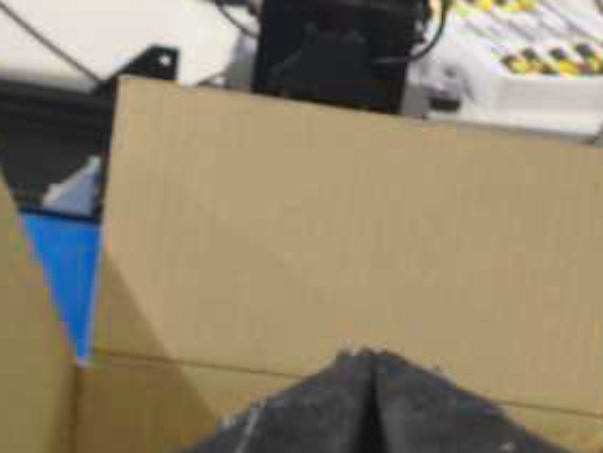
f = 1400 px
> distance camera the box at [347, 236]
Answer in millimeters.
447
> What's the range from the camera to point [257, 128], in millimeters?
437
